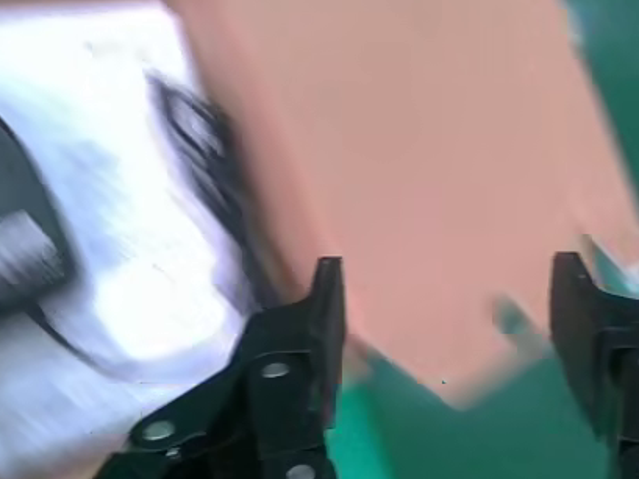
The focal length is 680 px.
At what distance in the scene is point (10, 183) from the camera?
325 millimetres

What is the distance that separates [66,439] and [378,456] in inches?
6.88

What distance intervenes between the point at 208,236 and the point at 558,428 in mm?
298

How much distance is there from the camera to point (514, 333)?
36.8 cm

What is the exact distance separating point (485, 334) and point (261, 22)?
0.647ft

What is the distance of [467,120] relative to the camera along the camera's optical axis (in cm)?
37.8

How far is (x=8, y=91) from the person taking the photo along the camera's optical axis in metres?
0.345

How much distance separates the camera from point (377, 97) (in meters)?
0.359

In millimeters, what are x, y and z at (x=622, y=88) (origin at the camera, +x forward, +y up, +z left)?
(499, 116, -231)

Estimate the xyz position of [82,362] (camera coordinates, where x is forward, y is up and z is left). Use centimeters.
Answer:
(33.6, -5.9, 11.1)

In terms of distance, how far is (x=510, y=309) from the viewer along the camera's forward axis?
1.215 feet

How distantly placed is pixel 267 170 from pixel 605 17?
0.308 meters

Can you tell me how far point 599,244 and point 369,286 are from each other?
161 mm

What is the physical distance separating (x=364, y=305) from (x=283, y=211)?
0.063 metres

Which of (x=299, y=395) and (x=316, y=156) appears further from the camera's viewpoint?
(x=316, y=156)

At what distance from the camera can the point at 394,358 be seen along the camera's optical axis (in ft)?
1.125

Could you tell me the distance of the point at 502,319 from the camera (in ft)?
1.204

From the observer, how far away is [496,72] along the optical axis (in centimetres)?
38.9

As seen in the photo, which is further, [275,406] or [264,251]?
[264,251]

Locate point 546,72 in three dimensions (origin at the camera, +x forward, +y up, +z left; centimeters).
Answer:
(40.2, 10.1, -13.7)
